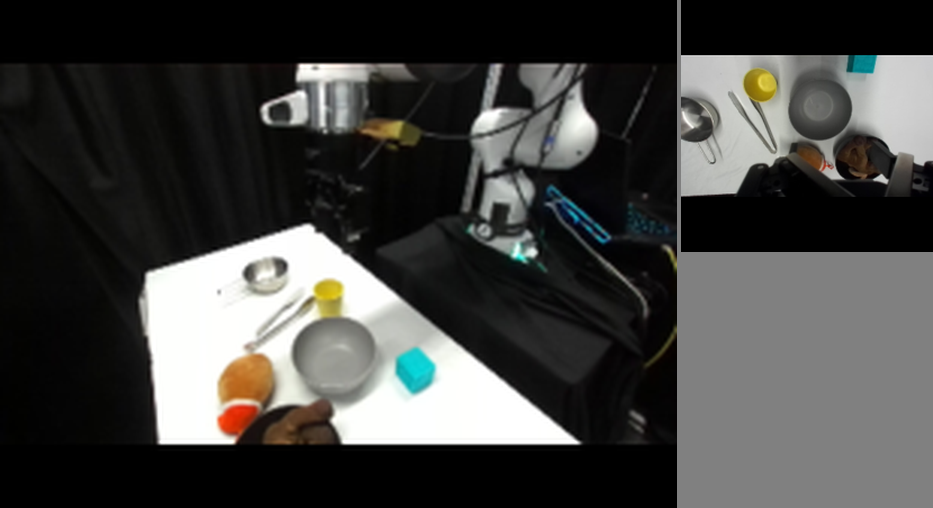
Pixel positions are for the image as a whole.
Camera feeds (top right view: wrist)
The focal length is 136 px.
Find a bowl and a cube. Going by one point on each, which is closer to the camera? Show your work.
Bowl: at (820, 108), depth ≈ 42.2 cm
Cube: at (861, 63), depth ≈ 33.9 cm
Depths: 33.9 < 42.2
Closer: cube
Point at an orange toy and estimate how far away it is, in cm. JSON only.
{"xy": [811, 157], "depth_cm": 41.8}
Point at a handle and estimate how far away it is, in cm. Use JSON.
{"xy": [707, 152], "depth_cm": 46.9}
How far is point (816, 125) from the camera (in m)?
0.43
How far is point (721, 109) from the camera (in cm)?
41.7
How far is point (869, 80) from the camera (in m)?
0.41
